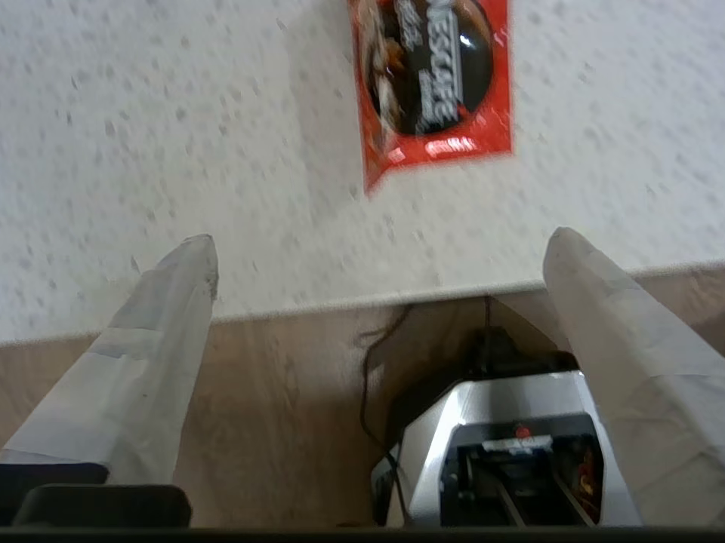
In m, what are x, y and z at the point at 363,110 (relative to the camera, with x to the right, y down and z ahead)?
(0.000, -0.053, 0.162)

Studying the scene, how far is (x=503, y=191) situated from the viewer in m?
0.18

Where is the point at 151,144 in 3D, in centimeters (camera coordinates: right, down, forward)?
(-7.3, -4.4, 16.6)

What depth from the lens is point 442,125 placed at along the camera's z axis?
0.16 meters

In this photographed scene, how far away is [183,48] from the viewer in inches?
6.25

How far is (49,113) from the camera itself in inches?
6.31

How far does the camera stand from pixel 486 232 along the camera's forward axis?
183mm

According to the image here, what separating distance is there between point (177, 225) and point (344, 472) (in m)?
1.16

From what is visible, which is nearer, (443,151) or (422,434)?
(443,151)

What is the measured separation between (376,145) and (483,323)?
3.210 feet

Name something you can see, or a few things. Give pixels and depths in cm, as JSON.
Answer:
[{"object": "sachet", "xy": [433, 83], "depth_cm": 16.0}]

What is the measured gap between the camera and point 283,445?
117.3 centimetres

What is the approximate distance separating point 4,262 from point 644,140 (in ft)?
0.77

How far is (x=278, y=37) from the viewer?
0.16m

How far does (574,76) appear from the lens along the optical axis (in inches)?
6.71

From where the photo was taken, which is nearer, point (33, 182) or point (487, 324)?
point (33, 182)

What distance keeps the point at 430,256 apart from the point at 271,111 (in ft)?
0.25
